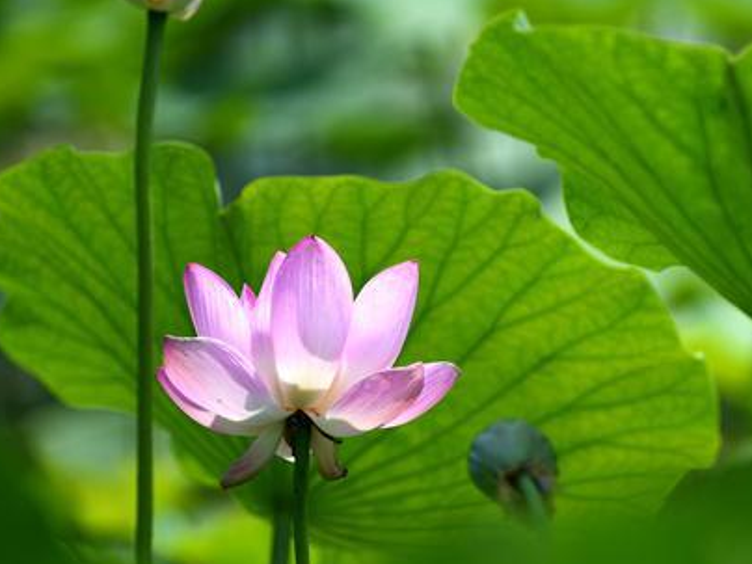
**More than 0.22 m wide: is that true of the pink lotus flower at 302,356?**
no

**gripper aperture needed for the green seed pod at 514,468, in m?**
0.06

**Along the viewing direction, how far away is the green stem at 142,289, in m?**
1.79

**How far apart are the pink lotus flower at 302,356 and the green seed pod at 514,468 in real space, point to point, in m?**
0.15

